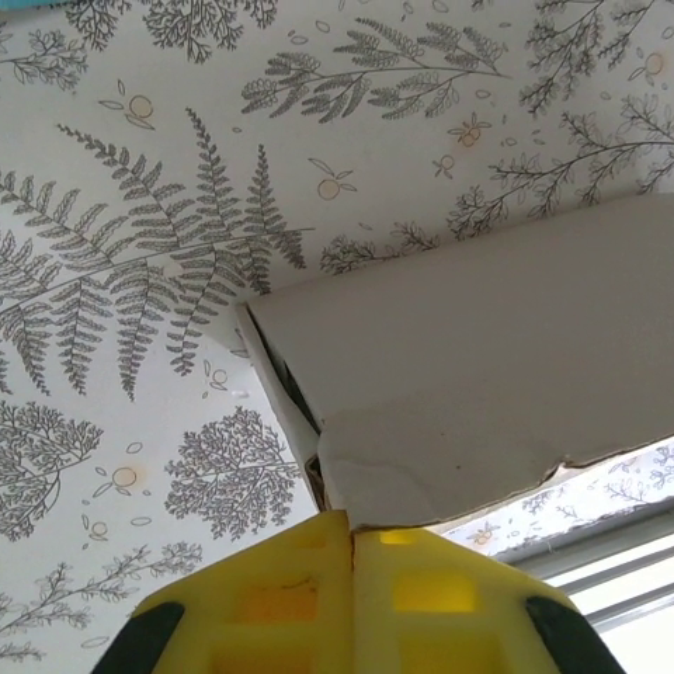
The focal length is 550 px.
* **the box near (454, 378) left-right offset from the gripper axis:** right 2.3 cm
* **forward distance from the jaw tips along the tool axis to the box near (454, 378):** 4.0 cm
